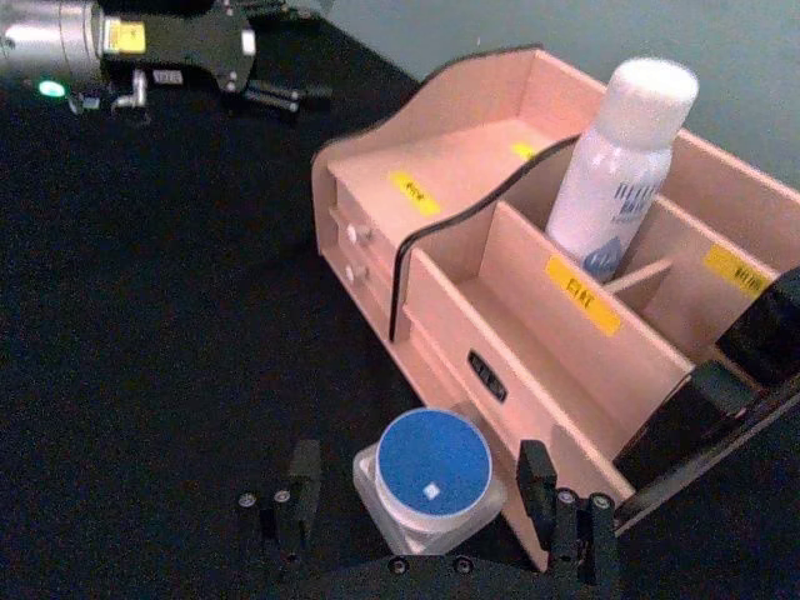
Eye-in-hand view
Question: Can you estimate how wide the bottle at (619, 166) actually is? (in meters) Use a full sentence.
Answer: From the image, the width of the bottle at (619, 166) is estimated at 0.042 m.

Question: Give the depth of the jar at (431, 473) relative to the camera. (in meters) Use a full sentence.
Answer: The z-distance from the camera to the jar at (431, 473) is 0.220 m.

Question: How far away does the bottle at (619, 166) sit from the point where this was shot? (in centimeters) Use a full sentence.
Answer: From where the picture was taken, the bottle at (619, 166) is about 21.8 cm away.

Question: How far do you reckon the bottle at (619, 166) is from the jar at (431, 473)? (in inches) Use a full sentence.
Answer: A string stretched from the bottle at (619, 166) to the jar at (431, 473) would measure 6.3 in.

